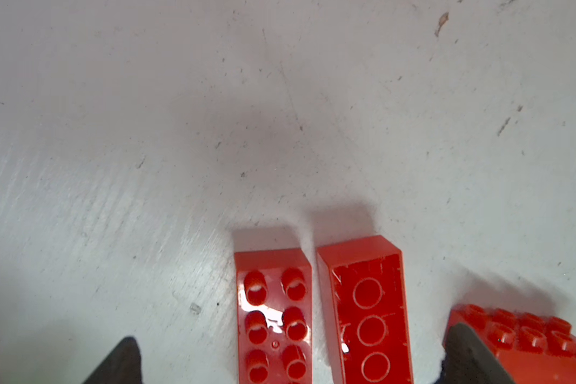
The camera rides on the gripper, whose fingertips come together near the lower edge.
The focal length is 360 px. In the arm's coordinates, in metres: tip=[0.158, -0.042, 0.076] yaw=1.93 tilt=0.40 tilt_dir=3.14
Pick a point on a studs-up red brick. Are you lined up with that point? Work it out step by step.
Studs-up red brick: pixel (274, 329)
Going straight down, the gripper lands at: (239, 275)
Error right in the picture ≈ 0.014 m
Error up in the picture ≈ -0.022 m
Picture right, in the arm's axes = (cos(yaw), sin(yaw)) = (cos(1.93), sin(1.93)) = (-0.352, 0.936)
Picture up, in the arm's axes = (-sin(yaw), cos(yaw)) = (-0.936, -0.352)
Move = error right · picture right + error up · picture up = 0.014 · (-0.352, 0.936) + (-0.022) · (-0.936, -0.352) = (0.016, 0.021) m
Target = tip + move = (0.158, -0.042) + (0.016, 0.021) = (0.174, -0.021) m
Distance to move = √(0.016² + 0.021²) = 0.026 m
Lined up (within 0.02 m)? 0.026 ≥ 0.02, so no
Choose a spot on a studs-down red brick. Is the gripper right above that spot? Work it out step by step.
Studs-down red brick: pixel (366, 324)
Going straight down, the gripper lands at: (239, 275)
Error right in the picture ≈ 0.053 m
Error up in the picture ≈ -0.022 m
Picture right, in the arm's axes = (cos(yaw), sin(yaw)) = (cos(1.93), sin(1.93)) = (-0.352, 0.936)
Picture up, in the arm's axes = (-sin(yaw), cos(yaw)) = (-0.936, -0.352)
Move = error right · picture right + error up · picture up = 0.053 · (-0.352, 0.936) + (-0.022) · (-0.936, -0.352) = (0.002, 0.057) m
Target = tip + move = (0.158, -0.042) + (0.002, 0.057) = (0.160, 0.015) m
Distance to move = √(0.002² + 0.057²) = 0.057 m
Lined up (within 0.02 m)? 0.057 ≥ 0.02, so no
